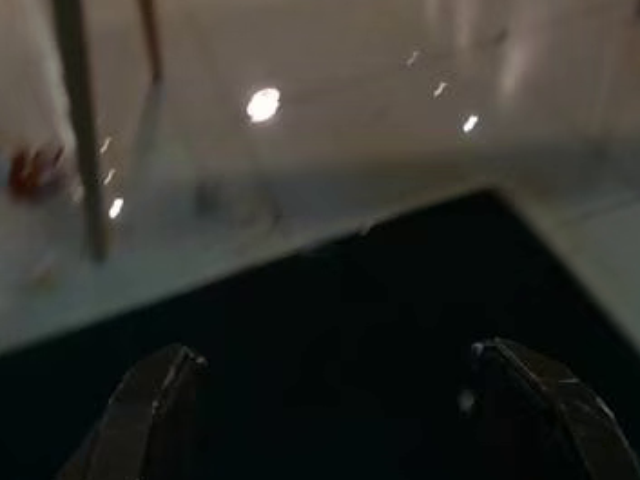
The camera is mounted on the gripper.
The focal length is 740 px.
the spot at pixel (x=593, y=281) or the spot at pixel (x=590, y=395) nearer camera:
The spot at pixel (x=590, y=395)
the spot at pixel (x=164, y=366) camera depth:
0.097 m
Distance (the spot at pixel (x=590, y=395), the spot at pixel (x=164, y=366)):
0.053 m
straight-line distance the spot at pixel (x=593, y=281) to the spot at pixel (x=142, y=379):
1.109 m
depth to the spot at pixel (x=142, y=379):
0.094 m
